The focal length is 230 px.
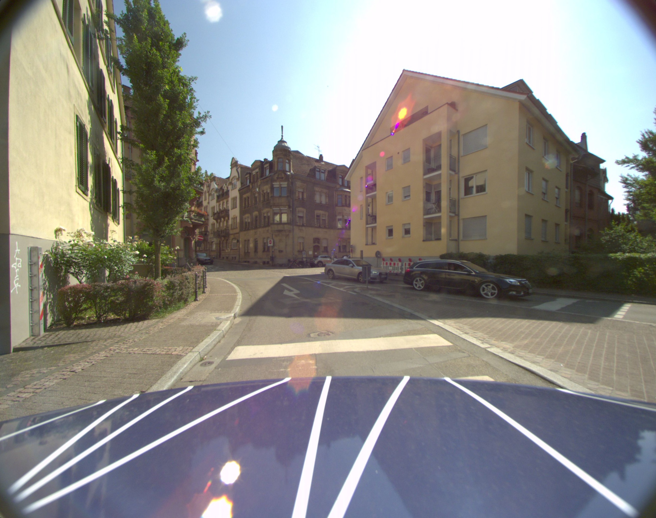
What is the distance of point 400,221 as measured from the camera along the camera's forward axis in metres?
17.7

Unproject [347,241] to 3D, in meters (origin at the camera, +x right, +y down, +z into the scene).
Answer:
(2.89, -3.15, 36.12)

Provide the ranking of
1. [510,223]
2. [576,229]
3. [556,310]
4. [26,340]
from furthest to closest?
[576,229] > [510,223] > [556,310] > [26,340]

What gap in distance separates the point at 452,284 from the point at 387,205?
11.0 metres

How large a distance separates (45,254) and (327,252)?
29.7m

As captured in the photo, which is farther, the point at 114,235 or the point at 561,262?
the point at 114,235

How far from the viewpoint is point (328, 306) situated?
777 centimetres

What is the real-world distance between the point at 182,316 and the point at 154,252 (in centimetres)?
668

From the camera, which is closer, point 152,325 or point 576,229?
point 152,325

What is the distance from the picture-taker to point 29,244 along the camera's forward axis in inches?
155

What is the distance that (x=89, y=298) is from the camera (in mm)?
4534

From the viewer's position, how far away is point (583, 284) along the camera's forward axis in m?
9.85

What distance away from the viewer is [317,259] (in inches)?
1124

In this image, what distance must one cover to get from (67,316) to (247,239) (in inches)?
1281

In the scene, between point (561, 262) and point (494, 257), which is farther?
point (494, 257)

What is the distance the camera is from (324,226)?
34061 mm

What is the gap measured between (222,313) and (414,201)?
14841mm

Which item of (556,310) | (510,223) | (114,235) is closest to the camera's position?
(556,310)

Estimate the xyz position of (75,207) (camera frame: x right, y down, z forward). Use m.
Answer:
(-6.58, -1.41, 5.97)

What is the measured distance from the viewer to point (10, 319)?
343cm

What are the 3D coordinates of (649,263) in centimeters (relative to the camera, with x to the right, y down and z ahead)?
(1175, 5, 844)

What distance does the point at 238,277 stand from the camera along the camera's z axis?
17.0 m

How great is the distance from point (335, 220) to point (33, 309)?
105 feet
